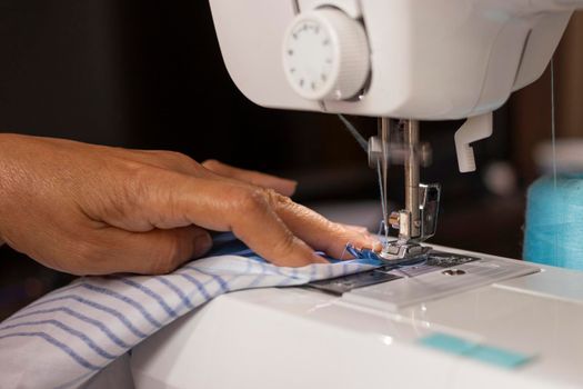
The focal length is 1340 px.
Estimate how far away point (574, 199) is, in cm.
58.2
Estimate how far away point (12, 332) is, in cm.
55.4
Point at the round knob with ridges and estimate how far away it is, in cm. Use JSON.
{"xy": [325, 55], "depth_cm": 50.9}
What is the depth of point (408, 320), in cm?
49.8
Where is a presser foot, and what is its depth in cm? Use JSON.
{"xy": [403, 252], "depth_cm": 56.8}
